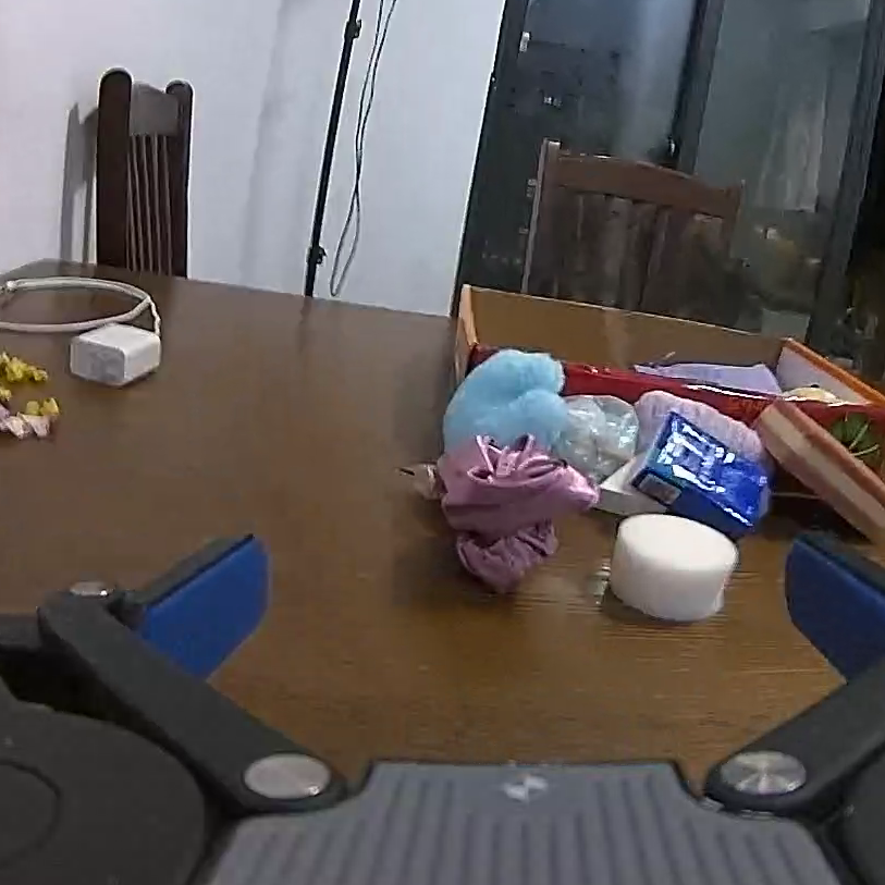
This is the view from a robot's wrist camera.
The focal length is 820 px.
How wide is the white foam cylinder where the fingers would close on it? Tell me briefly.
5.6cm wide.
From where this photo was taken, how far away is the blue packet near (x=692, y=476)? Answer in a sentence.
That's 45.6cm.
